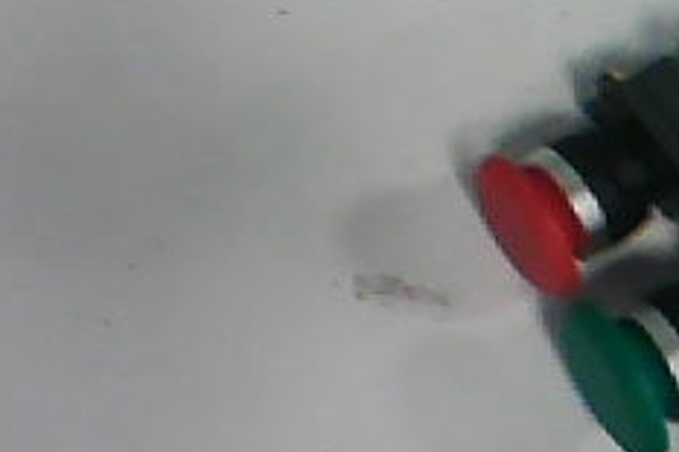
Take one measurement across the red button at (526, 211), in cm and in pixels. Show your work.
Actual span ≈ 3.6 cm
Edges: (490, 157), (579, 291)
Apparent span = √((579 − 490)² + (291 − 157)²) = 161 px
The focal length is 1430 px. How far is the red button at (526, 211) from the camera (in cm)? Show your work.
Depth = focal length × actual span / apparent span = 1430 × 3.6 / 161 = 32.0 cm
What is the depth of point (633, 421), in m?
0.306
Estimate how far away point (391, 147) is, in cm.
34.9
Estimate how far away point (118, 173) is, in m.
0.351
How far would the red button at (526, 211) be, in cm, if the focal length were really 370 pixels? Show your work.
Depth = focal length × actual span / apparent span = 370 × 3.6 / 161 = 8.3 cm
